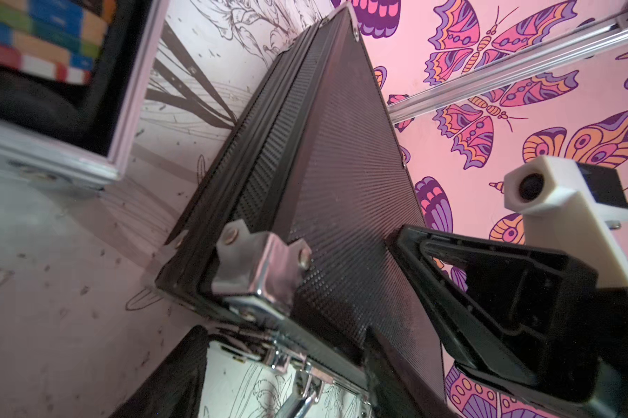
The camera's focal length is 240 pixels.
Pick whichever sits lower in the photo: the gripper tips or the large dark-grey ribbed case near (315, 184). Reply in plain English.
The gripper tips are lower in the photo.
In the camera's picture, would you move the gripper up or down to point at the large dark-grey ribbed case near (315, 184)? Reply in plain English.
I'd say up.
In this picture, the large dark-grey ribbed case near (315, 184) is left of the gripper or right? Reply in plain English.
Confirmed: right.
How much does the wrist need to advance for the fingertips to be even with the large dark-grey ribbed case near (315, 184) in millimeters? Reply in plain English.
19 millimeters ahead.
